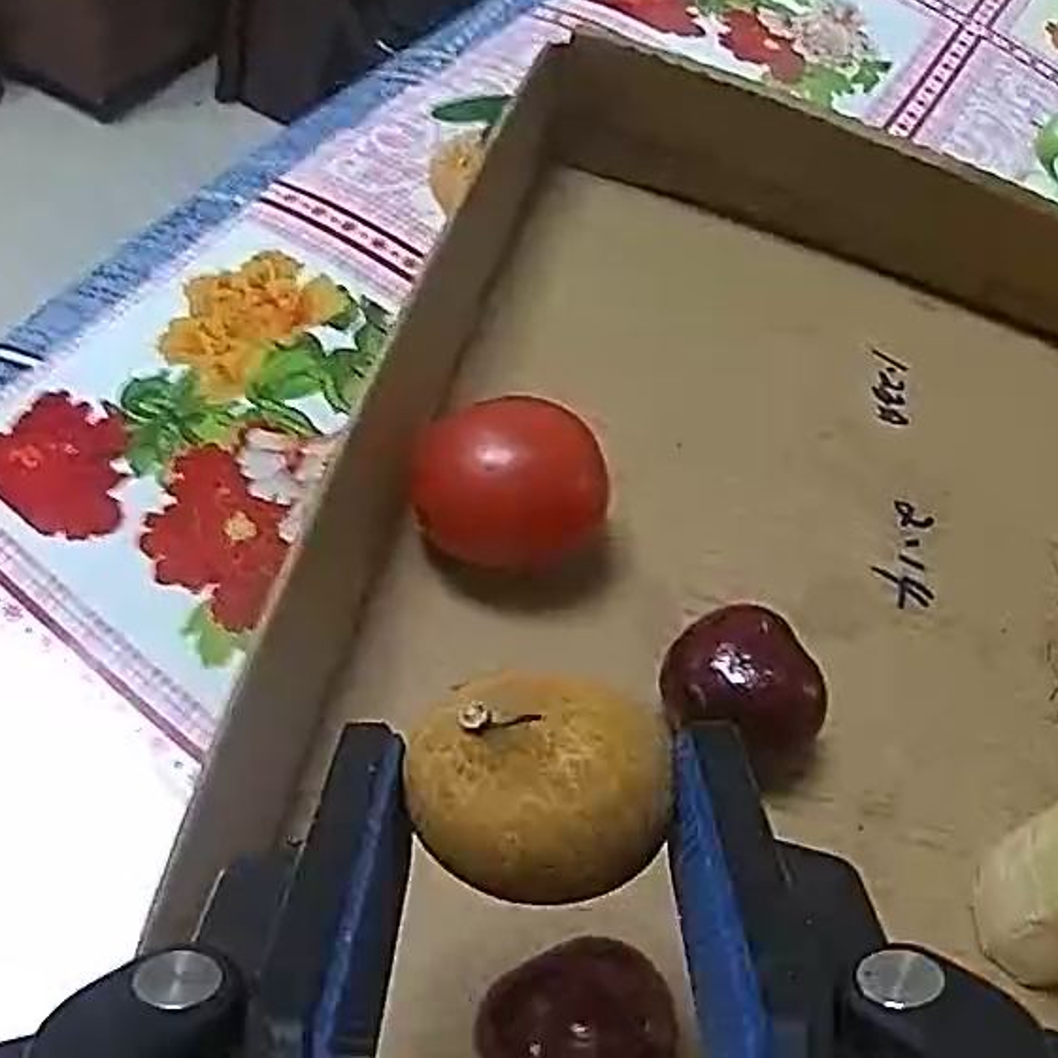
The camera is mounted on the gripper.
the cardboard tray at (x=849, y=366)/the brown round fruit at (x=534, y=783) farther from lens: The cardboard tray.
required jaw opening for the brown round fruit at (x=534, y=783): 2.6 cm.
